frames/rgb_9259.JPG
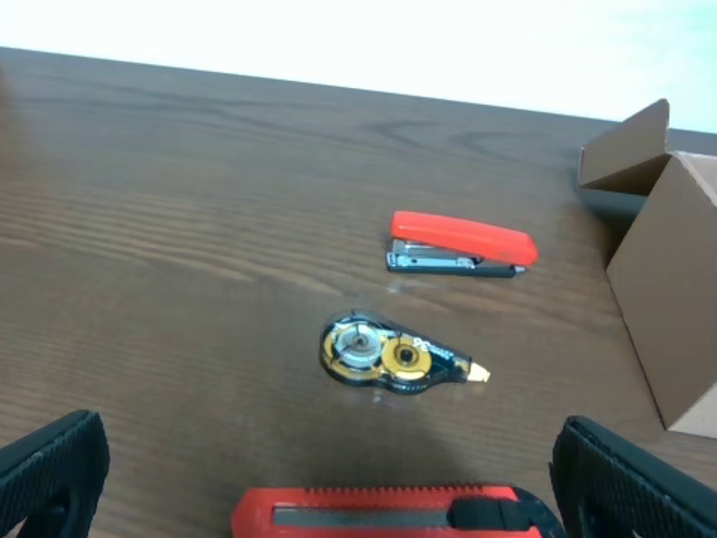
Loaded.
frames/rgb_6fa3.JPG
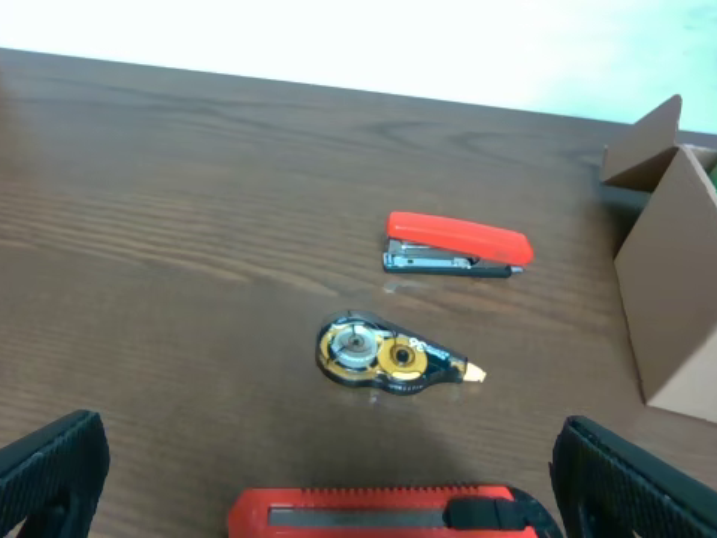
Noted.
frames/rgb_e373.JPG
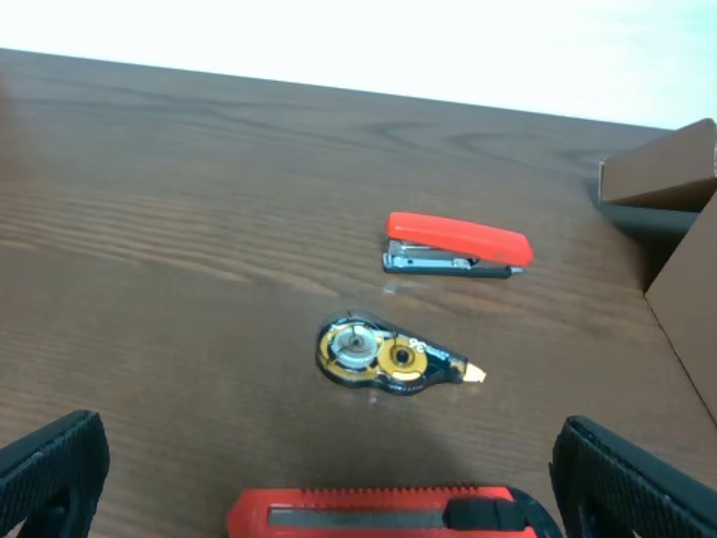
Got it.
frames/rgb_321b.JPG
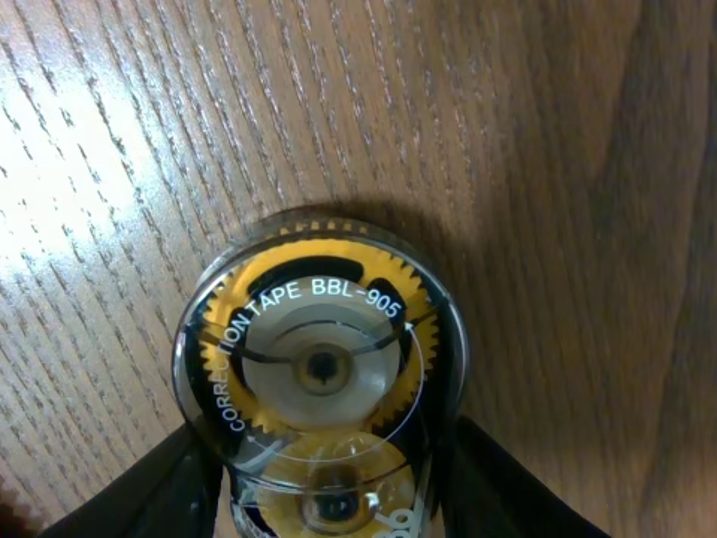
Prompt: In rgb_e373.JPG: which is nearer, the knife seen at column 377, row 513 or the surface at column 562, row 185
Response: The knife seen at column 377, row 513, by the look of it.

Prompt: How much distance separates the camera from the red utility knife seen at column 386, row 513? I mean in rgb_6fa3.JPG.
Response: It's about 21.6 centimeters away.

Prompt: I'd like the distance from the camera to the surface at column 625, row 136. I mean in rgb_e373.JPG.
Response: Looks like 55.6 centimeters.

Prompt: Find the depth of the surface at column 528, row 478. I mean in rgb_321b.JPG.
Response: Somewhere near 7.0 centimeters.

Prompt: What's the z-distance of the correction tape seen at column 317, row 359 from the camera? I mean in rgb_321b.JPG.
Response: It's roughly 7.6 centimeters from the lens.

